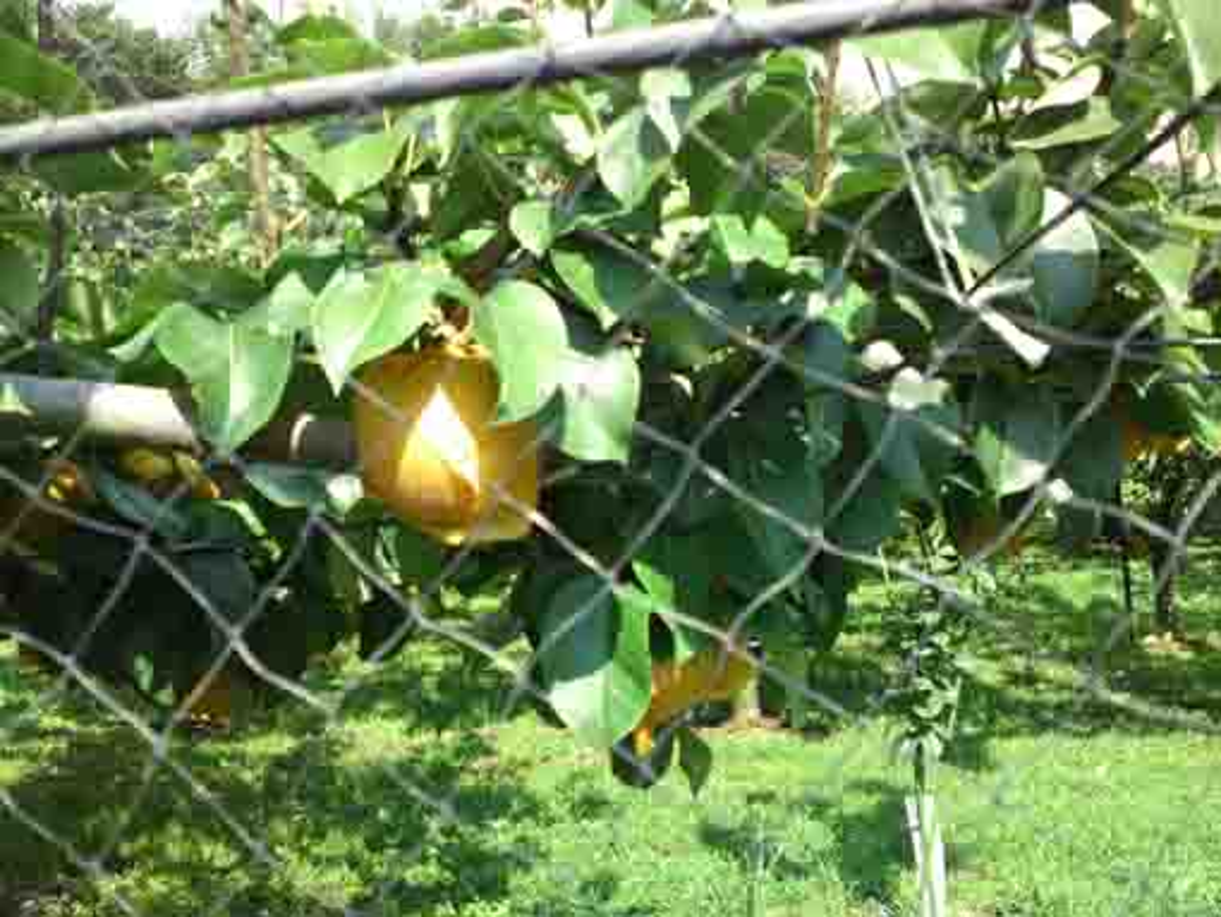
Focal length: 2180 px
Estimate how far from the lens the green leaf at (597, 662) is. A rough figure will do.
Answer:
1144 mm, roughly.
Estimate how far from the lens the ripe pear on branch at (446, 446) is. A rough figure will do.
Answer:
1092 mm, roughly.
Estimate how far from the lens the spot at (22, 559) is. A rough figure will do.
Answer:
1305 mm, roughly.
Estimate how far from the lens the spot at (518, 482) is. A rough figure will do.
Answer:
1125 mm, roughly.
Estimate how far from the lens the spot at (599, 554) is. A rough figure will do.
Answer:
1190 mm, roughly.
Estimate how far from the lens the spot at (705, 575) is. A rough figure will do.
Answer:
1169 mm, roughly.
